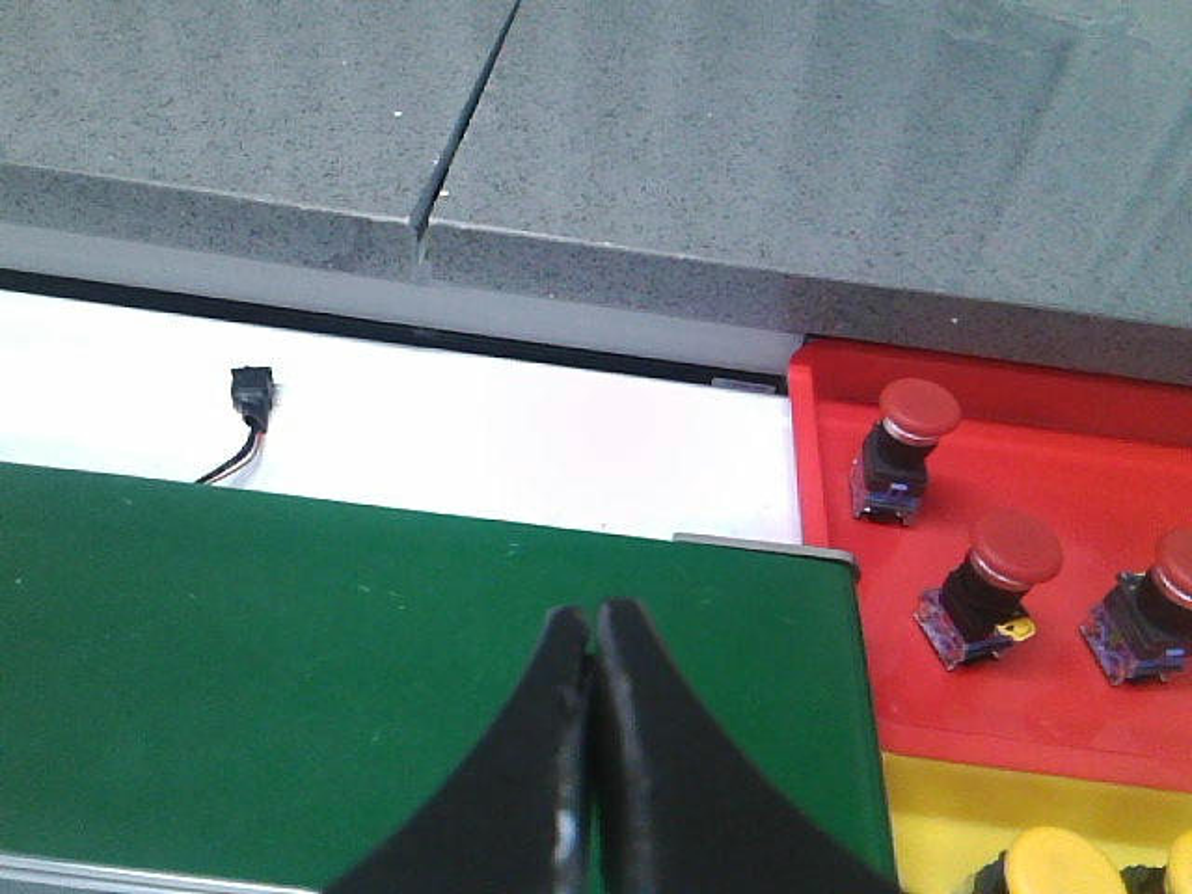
Question: Looking at the picture, what's the actual width of the round red-capped push button at pixel [1015, 554], in centimeters? A rough figure will do. Tell me briefly.
Answer: Around 4 centimeters across.

Question: please estimate depth for the red plastic tray at pixel [1086, 451]
Give it in centimeters. A rough figure will do. Tell me briefly.
Answer: 54 centimeters, roughly.

Question: Which is at a greater distance from the camera, the yellow tray at pixel [958, 814] or the yellow button at pixel [1049, 861]? Answer in a sentence.
Answer: The farther one is the yellow tray.

